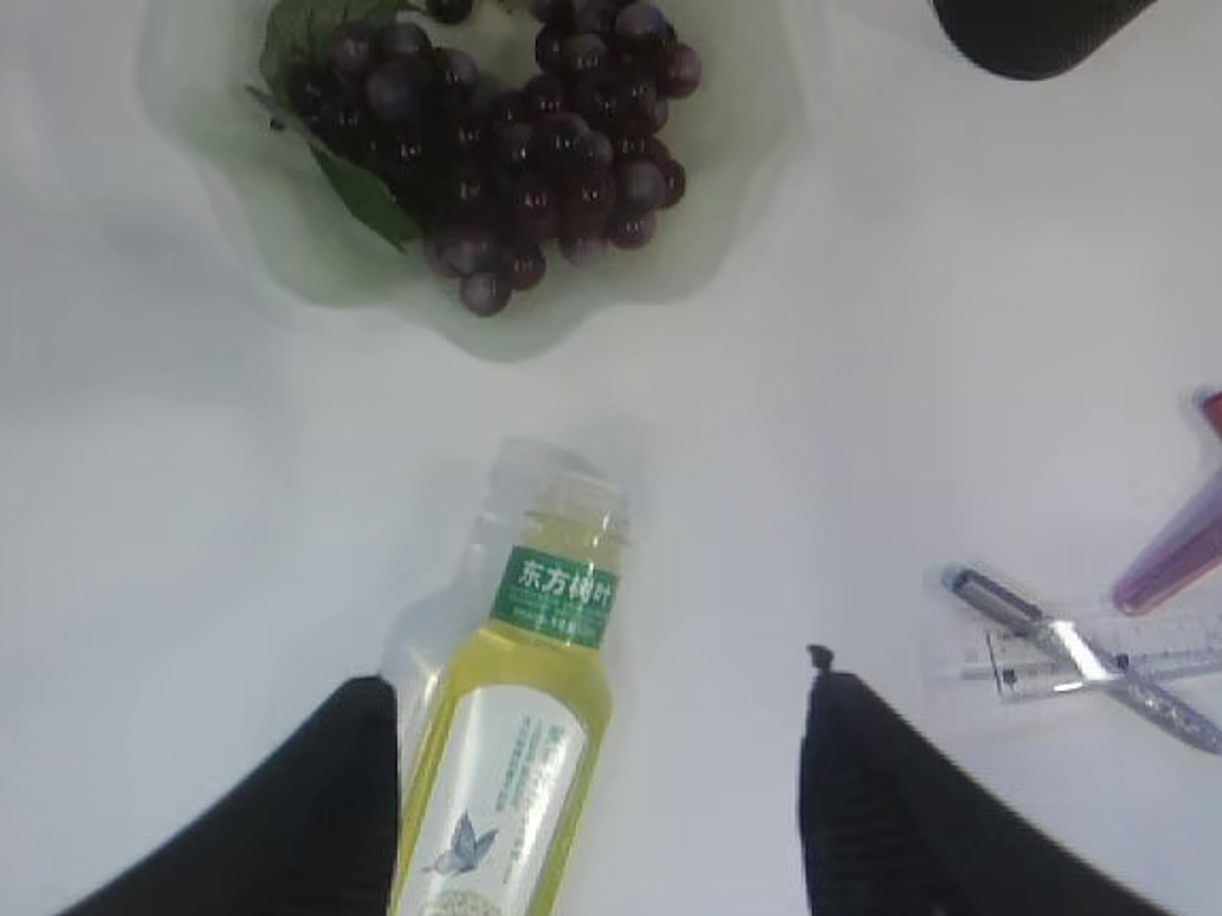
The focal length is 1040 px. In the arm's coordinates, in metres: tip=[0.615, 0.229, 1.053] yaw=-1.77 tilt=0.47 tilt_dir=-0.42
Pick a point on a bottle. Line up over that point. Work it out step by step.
Bottle: pixel (519, 717)
Spot straight below the gripper: (516, 630)
Offset right in the image ≈ 0.001 m
Offset up in the image ≈ -0.027 m
Image right, in the arm's axes = (cos(yaw), sin(yaw)) = (cos(-1.77), sin(-1.77)) = (-0.198, -0.980)
Image up, in the arm's axes = (-sin(yaw), cos(yaw)) = (0.980, -0.198)
Move = offset right * image right + offset up * image up = 0.001 * (-0.198, -0.980) + (-0.027) * (0.980, -0.198) = (-0.027, 0.004) m
New position = tip + move = (0.615, 0.229) + (-0.027, 0.004) = (0.588, 0.233) m
Distance to move = sqrt((-0.027)^2 + 0.004^2) = 0.027 m
Lined up already (within 0.02 m)? 0.027 >= 0.02, so no
